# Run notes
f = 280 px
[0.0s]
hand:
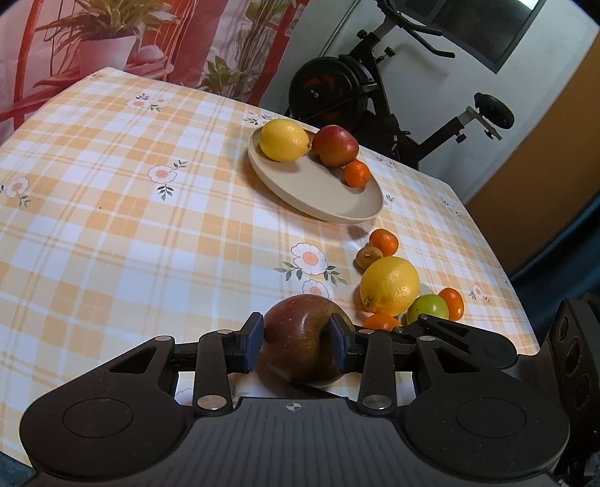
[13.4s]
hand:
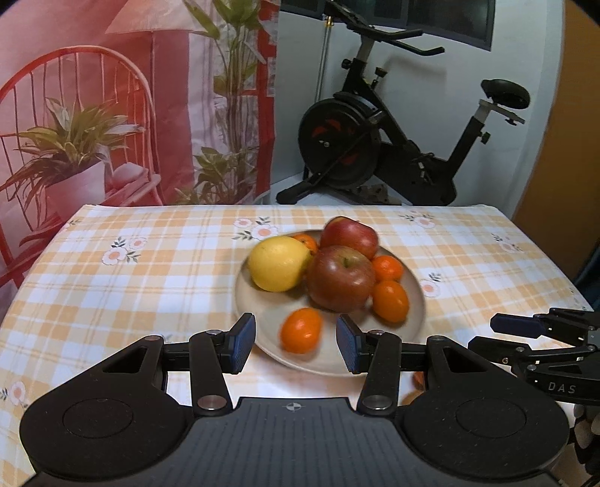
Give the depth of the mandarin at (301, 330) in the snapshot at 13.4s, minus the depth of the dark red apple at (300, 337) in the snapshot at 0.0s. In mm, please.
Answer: 79 mm.
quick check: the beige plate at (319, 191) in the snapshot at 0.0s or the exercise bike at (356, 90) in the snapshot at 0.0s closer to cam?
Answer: The beige plate.
